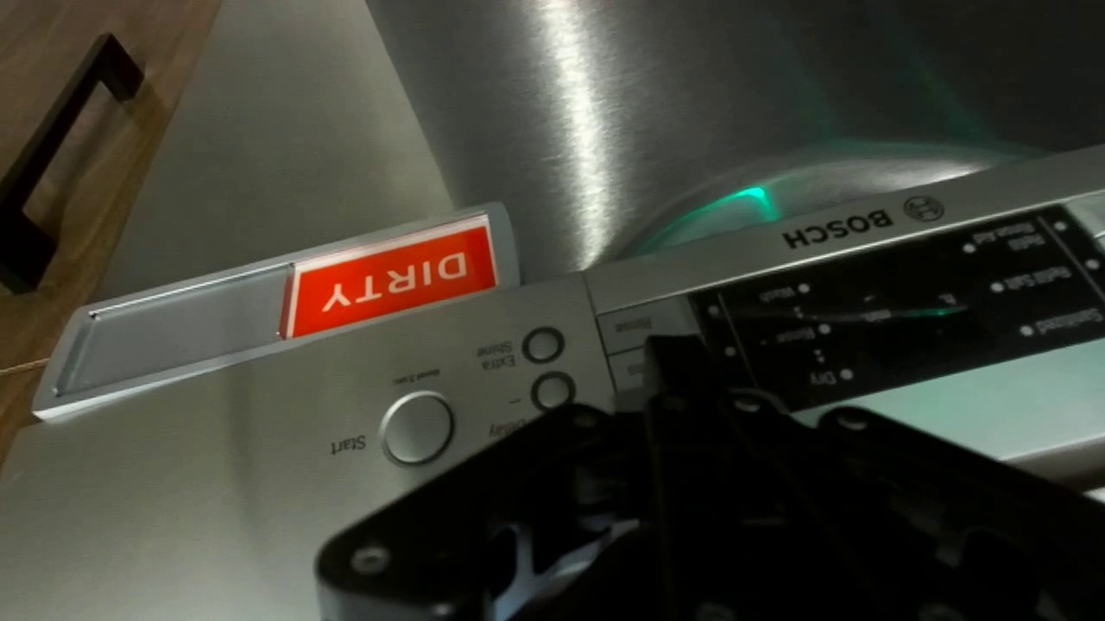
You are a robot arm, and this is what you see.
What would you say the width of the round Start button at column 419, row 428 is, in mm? 22 mm.
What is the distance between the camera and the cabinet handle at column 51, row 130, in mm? 355 mm.
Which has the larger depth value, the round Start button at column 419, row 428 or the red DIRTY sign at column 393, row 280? The red DIRTY sign.
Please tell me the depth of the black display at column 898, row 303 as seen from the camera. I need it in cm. 18.7 cm.
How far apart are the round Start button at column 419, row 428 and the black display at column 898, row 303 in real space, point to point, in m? 0.146 m.
